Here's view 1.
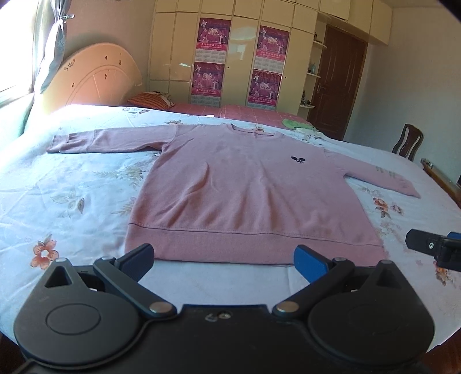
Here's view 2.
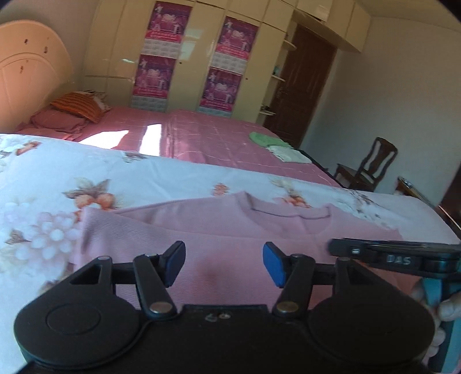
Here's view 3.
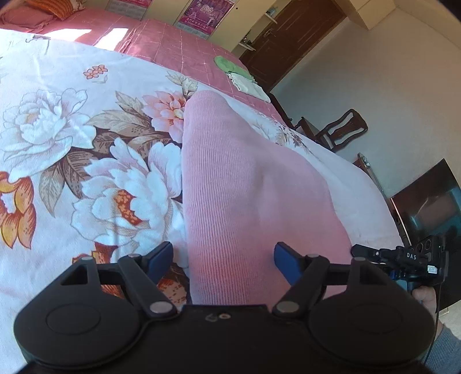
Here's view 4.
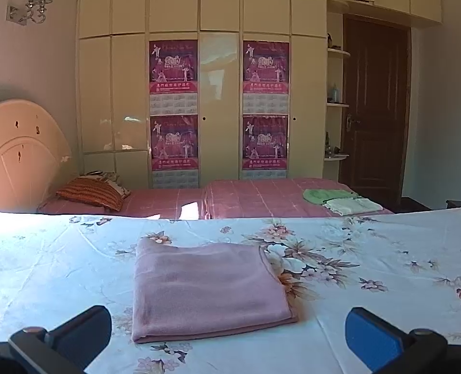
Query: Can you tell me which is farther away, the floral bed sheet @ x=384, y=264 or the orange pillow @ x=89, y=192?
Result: the orange pillow
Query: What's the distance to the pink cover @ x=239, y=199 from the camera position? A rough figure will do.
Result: 204 centimetres
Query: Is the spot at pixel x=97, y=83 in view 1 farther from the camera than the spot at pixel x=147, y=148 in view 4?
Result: no
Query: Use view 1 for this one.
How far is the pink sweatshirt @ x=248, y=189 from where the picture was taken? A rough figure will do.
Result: 43 centimetres
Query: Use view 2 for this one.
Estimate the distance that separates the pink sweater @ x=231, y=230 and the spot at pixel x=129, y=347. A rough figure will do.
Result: 20 centimetres
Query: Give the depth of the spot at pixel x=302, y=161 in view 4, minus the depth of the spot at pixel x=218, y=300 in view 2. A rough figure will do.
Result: 293 centimetres
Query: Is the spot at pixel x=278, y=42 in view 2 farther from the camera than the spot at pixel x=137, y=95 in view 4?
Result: no
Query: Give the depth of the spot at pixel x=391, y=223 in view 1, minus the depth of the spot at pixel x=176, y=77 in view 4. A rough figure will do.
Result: -238 centimetres
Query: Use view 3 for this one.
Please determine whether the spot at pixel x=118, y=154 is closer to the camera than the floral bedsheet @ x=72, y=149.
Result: no
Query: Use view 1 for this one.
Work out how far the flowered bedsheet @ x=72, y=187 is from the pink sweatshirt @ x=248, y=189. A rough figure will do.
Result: 37 centimetres
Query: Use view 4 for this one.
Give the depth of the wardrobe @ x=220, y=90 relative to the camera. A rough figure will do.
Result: 286 centimetres
